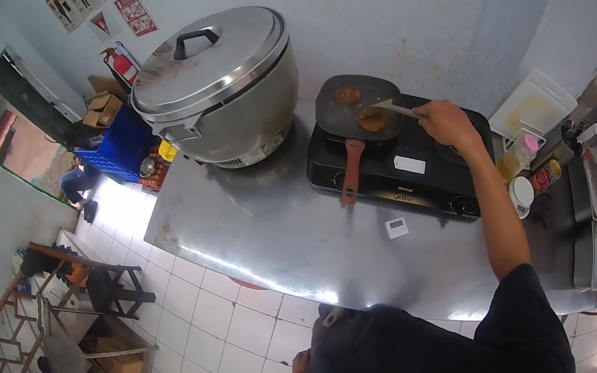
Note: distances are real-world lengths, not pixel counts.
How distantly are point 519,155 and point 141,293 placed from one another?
2336 mm

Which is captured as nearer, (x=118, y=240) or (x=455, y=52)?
(x=455, y=52)

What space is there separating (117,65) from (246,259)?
4.724 ft

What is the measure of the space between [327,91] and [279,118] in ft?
0.545

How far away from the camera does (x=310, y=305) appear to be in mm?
1346

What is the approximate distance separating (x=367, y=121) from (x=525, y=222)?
2.225 ft

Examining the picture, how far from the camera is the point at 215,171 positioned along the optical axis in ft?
2.999

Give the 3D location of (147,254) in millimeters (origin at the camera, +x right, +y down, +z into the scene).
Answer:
(-1309, 577, 1743)

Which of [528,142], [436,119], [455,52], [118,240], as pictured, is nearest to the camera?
[436,119]

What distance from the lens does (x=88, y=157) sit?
1512 mm

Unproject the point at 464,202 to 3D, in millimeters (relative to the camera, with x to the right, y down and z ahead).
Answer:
(472, 45, 572)

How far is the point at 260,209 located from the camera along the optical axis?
79.4 cm

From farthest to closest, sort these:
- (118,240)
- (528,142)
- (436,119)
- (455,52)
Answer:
1. (118,240)
2. (455,52)
3. (528,142)
4. (436,119)

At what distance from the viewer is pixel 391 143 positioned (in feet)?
2.160

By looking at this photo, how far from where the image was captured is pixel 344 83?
2.260 ft

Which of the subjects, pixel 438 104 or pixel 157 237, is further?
pixel 157 237

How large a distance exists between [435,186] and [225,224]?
666mm

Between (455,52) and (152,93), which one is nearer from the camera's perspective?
(152,93)

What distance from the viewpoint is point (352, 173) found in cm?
55.5

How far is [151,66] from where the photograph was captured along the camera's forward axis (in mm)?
541

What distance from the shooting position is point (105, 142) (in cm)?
140.2

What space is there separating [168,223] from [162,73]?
54.4 centimetres

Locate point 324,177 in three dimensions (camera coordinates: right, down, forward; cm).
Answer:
(7.5, -2.5, 70.5)
